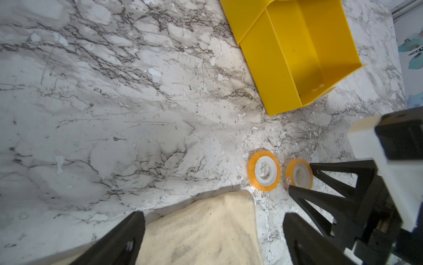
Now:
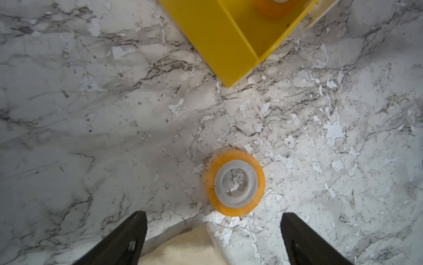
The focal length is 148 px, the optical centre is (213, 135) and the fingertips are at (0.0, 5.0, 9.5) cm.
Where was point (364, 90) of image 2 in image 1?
[330, 143]
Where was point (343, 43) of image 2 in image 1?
[322, 114]
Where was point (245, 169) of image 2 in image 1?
[270, 165]
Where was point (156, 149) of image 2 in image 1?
[227, 135]
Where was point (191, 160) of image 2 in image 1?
[242, 149]
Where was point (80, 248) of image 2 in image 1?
[171, 182]
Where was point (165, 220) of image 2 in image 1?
[222, 181]
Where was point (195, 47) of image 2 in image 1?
[257, 89]
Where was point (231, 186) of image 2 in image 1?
[260, 173]
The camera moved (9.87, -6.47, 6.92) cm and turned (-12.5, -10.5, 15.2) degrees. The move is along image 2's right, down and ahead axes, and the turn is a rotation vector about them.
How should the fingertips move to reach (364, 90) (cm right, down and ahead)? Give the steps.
Match in image 1: (330, 143)
Lens distortion: small, but non-square pixels can throw off triangulation
Depth by eye: about 17.1 cm
Right of the camera: about 17.5 cm
Down from the camera: about -4.9 cm
From the fingertips = (right, down, depth) - fingertips = (17.5, -4.9, 17.1) - (0.0, 5.0, 9.5) = (17.5, -9.9, 7.6) cm
Would the fingertips close on that exact spot? no
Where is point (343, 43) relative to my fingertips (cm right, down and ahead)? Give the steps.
Match in image 1: (322, 114)
Lens distortion: small
Without the rotation = (322, 114) rotated by (12.5, 10.5, -15.2) degrees = (366, 31)
Parallax in x = 366 - 343 = 23 px
Pixels from centre = 366 - 213 = 153 px
Depth = (focal length * move right - pixels from centre * move ahead) / parallax = (148 * 9.87 - 153 * 6.92) / 23 = (1460.76 - 1058.76) / 23 = 402 / 23 = 17.5 cm
Right of the camera: about 15.4 cm
Down from the camera: about -10.2 cm
From the fingertips = (right, down, depth) - fingertips = (15.4, -10.2, 17.5) - (0.0, 5.0, 9.5) = (15.4, -15.2, 8.0) cm
Would the fingertips close on that exact spot? no
